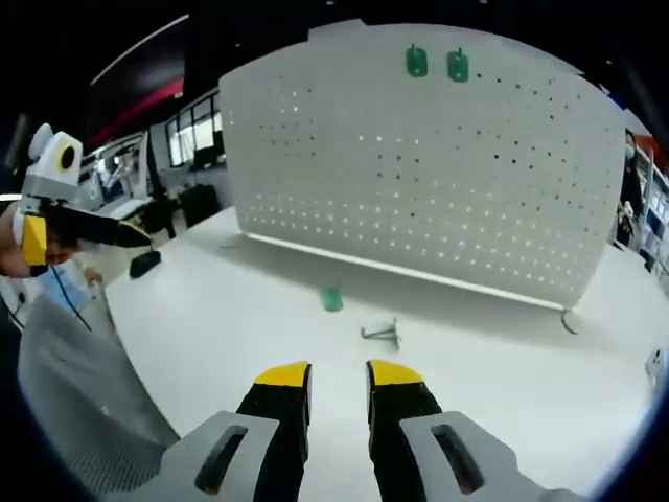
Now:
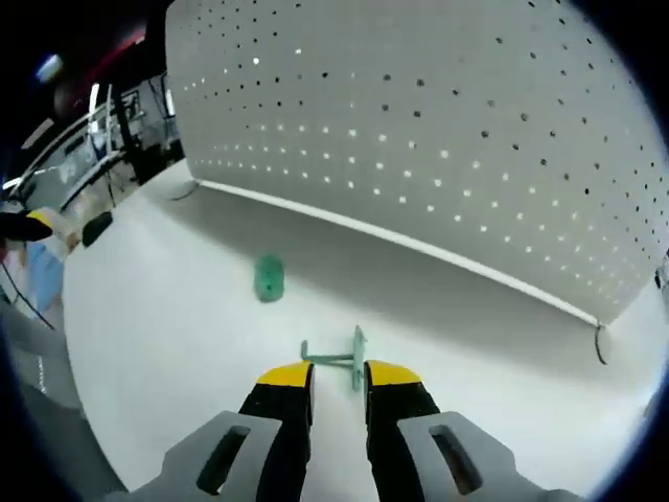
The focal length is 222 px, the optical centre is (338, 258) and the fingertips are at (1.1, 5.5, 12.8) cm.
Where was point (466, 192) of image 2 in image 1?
[444, 239]
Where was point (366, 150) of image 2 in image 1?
[375, 215]
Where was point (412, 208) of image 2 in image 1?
[410, 252]
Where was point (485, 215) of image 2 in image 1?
[461, 251]
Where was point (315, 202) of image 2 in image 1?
[342, 251]
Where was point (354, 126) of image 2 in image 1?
[364, 200]
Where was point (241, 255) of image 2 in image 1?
[303, 285]
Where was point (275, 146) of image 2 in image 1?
[310, 212]
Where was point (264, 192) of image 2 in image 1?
[302, 244]
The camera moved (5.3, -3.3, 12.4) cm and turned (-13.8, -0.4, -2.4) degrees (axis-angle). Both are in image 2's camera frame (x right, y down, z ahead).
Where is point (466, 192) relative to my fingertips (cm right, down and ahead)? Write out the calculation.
Same point in image 1: (444, 239)
Lens distortion: too large to triangulate
Depth by eye ≈ 14.9 cm
Right of the camera ≈ 10.1 cm
Down from the camera ≈ -5.2 cm
Offset = (right, down, depth) − fingertips = (10.1, -5.2, 14.9) − (1.1, 5.5, 12.8) = (9.0, -10.7, 2.1) cm
Would the fingertips close on that exact spot? no
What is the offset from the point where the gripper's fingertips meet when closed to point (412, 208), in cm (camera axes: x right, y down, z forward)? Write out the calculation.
Same point in image 1: (410, 252)
Lens distortion: small
With the camera's turn undone = (410, 252) rotated by (13.8, 0.4, 2.4) degrees = (416, 200)
Parallax in y = 200 − 208 = -8 px, too small to triangulate
Depth by eye ≈ 18.5 cm
Right of the camera ≈ 6.5 cm
Down from the camera ≈ -4.4 cm
Offset = (right, down, depth) − fingertips = (6.5, -4.4, 18.5) − (1.1, 5.5, 12.8) = (5.4, -9.9, 5.7) cm
Would the fingertips close on that exact spot? no
